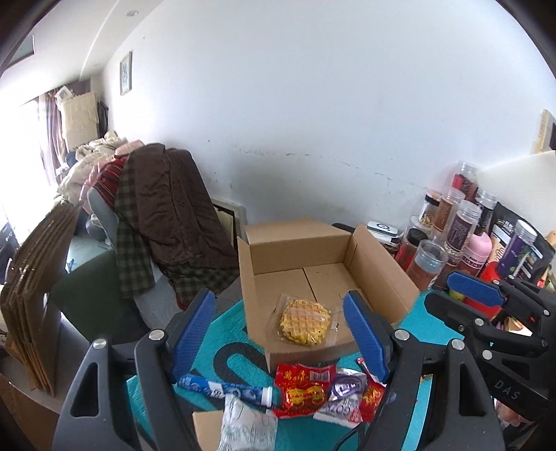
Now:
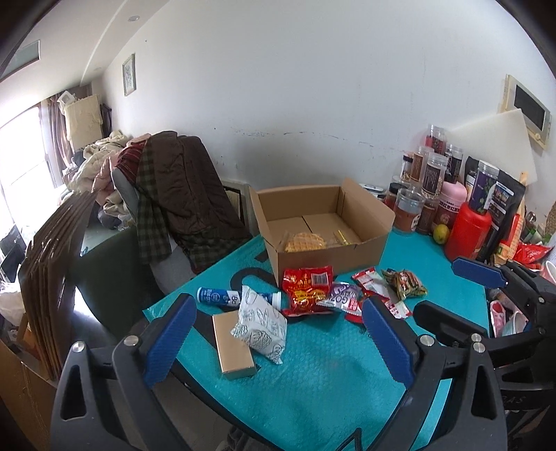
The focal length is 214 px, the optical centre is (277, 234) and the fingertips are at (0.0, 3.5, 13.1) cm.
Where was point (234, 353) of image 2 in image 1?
out of view
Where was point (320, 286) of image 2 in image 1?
[320, 381]
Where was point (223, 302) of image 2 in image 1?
[205, 394]
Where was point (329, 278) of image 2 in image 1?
[331, 375]
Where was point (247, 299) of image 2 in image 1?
[232, 412]
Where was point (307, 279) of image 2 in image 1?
[304, 376]
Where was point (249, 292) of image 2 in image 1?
[234, 403]
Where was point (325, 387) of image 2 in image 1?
out of view
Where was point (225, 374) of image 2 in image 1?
out of view
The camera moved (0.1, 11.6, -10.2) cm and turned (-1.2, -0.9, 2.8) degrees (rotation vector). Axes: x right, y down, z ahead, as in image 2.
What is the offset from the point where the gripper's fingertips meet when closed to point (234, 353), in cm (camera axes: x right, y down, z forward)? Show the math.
Match in image 1: out of view, so can't triangulate
Depth by eye ~ 25.1 cm
Right of the camera ~ -5.8 cm
Down from the camera ~ 16.0 cm
From the fingertips = (right, down, depth) - fingertips = (-5.8, 16.0, 25.1) - (0.0, 3.5, 13.1) = (-5.8, 12.5, 12.0) cm
Would the fingertips close on that exact spot? no
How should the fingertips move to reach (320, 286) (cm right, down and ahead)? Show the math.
Match in image 1: (320, 381)
Lens distortion: too large to triangulate
Depth by eye ~ 35.7 cm
Right of the camera ~ 7.5 cm
Down from the camera ~ 8.9 cm
From the fingertips = (right, down, depth) - fingertips = (7.5, 8.9, 35.7) - (0.0, 3.5, 13.1) = (7.5, 5.4, 22.6) cm
Would the fingertips close on that exact spot? no
